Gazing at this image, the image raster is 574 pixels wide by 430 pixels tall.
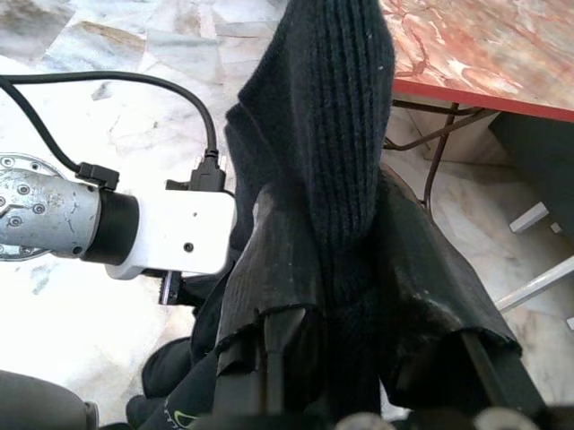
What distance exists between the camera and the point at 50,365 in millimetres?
759

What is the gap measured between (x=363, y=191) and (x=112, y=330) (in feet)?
2.979

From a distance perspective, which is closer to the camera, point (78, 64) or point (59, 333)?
point (59, 333)

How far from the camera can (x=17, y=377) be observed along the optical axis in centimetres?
30.1

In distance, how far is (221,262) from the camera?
24.3 cm

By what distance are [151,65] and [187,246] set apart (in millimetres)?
1307

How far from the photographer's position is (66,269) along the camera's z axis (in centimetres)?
86.7

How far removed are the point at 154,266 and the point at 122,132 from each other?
102.4 centimetres

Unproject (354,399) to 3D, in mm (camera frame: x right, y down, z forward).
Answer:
(13, 37, 70)

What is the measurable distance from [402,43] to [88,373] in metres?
0.881

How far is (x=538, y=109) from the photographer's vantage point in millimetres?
545

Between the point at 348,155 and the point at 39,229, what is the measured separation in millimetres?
234

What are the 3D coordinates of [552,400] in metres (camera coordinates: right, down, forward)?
(0.712, 0.511, 0.976)

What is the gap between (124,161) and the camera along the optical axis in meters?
1.076

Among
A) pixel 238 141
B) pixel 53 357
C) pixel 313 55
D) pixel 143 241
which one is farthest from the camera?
pixel 53 357

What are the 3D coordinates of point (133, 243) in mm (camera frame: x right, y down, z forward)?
(-113, 23, 260)

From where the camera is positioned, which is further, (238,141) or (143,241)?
(143,241)

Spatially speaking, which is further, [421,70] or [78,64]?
[78,64]

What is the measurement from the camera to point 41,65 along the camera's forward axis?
3.872 ft

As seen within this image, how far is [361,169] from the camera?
0.206 feet

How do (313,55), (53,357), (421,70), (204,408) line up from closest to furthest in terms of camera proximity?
(313,55) → (204,408) → (421,70) → (53,357)

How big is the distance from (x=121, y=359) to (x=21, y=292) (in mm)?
281

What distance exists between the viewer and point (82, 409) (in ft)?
1.283
